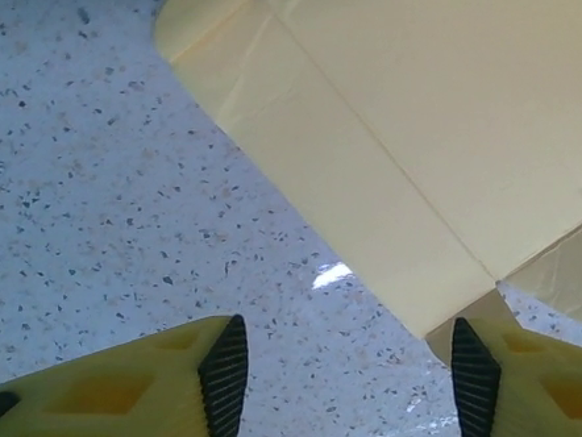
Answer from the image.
Prompt: In the left-right direction, how far is the paper box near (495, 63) from the fingers?
[A] right by 5.0 cm
[B] left by 5.0 cm
Response: [A]

Prompt: How far forward, along the gripper's axis, is the paper box from the tips of the jaws?
[A] 1.8 cm
[B] 10.7 cm
[C] 3.3 cm
[D] 5.9 cm
Response: [B]

